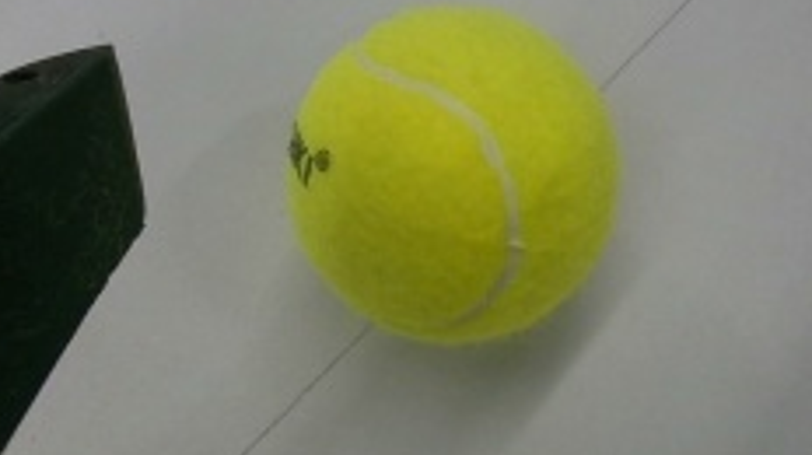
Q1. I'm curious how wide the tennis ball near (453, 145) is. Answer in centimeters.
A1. ~6.0cm.

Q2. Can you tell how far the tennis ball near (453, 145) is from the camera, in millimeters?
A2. ~125mm.

